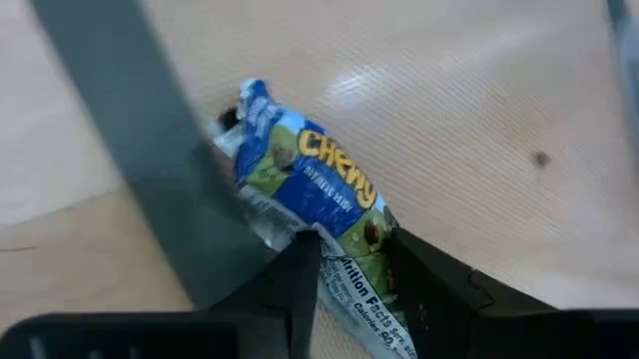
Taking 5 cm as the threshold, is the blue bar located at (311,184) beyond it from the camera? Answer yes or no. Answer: yes
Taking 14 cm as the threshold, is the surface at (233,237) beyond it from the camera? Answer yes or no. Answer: no
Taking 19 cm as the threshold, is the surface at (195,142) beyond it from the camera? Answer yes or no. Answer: no
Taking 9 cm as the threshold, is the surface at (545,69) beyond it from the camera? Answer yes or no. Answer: yes
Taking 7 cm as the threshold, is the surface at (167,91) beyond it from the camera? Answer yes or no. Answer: yes
